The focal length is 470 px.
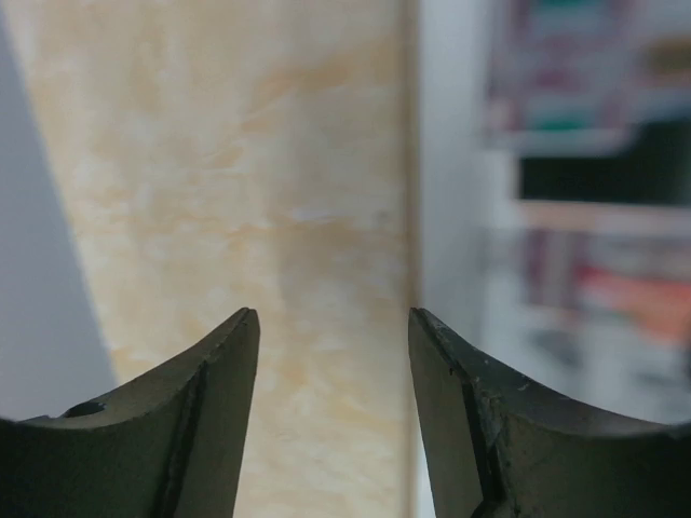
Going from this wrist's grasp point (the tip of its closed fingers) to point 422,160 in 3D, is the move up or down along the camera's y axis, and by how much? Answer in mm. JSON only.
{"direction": "up", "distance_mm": 48}

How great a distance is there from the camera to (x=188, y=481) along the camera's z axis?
7.9 centimetres

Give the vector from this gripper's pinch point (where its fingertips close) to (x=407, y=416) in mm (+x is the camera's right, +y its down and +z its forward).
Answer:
(26, 37, 20)

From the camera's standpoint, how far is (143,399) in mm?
77

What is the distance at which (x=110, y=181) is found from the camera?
198mm

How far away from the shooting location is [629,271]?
12.2 cm

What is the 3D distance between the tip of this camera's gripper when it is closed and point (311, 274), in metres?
0.024

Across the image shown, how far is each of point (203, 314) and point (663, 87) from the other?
17.5 centimetres

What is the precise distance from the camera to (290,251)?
168 millimetres

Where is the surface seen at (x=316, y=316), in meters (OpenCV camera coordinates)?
(-0.011, 0.021, 0.173)

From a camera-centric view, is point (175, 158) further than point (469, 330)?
Yes

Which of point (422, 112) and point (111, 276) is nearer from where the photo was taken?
point (422, 112)

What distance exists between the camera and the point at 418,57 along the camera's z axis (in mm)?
127

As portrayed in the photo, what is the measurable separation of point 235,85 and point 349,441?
0.461ft

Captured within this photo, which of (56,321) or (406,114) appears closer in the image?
(406,114)

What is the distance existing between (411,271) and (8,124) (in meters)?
0.210

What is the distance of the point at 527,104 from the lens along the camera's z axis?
0.393 ft

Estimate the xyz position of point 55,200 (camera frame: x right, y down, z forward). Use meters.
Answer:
(-0.145, -0.029, 0.228)

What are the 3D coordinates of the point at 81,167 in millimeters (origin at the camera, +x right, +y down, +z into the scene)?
(-117, -41, 203)

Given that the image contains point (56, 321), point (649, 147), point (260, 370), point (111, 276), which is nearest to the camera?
point (649, 147)

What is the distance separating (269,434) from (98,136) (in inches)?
5.81

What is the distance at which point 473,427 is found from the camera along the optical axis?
0.083 meters

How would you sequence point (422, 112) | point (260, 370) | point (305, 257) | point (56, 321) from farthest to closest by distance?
point (56, 321)
point (260, 370)
point (305, 257)
point (422, 112)

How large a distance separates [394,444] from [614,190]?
116 mm

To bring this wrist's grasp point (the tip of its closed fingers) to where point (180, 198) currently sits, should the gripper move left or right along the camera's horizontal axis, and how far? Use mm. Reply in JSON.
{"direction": "left", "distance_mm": 62}

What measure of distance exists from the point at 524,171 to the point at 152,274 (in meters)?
0.159

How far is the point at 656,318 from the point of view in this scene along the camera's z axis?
122 mm
